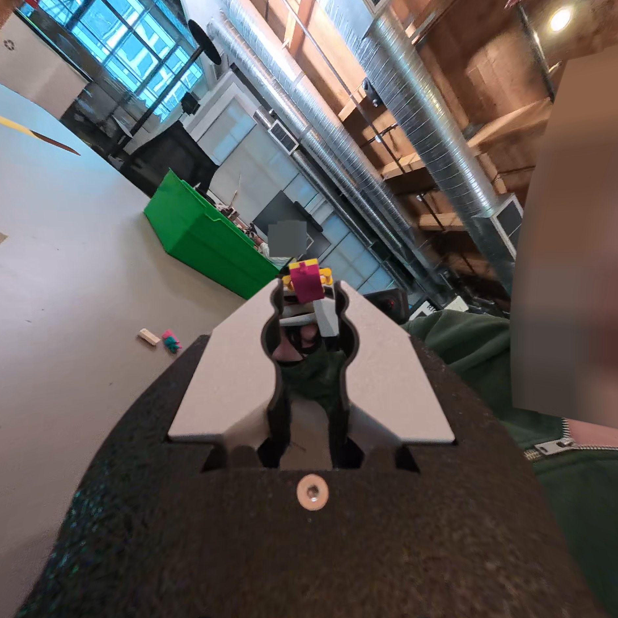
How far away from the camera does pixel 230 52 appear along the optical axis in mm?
4508

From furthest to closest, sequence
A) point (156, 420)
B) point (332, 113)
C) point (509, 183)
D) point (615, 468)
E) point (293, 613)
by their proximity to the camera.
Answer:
point (332, 113)
point (509, 183)
point (615, 468)
point (156, 420)
point (293, 613)

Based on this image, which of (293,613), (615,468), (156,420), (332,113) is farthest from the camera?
(332,113)

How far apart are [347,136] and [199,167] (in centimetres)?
332.1

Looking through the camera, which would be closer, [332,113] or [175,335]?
[175,335]

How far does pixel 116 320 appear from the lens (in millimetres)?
212

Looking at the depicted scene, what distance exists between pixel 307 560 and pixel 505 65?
3.75 metres

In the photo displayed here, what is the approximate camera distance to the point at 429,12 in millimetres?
2172

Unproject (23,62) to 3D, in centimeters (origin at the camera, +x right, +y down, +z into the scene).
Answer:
(-310.1, -267.7, 286.3)

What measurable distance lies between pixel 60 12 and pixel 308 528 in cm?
673.4

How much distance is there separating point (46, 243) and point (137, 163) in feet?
7.06

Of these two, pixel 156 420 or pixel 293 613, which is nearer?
pixel 293 613

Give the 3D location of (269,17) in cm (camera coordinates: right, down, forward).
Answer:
(-66.0, -477.1, 432.8)

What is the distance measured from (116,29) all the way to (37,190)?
6.34 m

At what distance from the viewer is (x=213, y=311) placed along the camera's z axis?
1.289ft

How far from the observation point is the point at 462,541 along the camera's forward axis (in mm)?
44

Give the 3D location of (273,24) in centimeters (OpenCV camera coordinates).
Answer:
(-59.4, -470.3, 435.9)

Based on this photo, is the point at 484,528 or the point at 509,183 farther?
the point at 509,183

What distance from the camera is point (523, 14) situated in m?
1.61

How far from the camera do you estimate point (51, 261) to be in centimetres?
21.0

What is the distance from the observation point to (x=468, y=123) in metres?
3.13

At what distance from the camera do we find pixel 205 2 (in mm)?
3854

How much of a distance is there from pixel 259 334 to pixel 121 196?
1.945ft
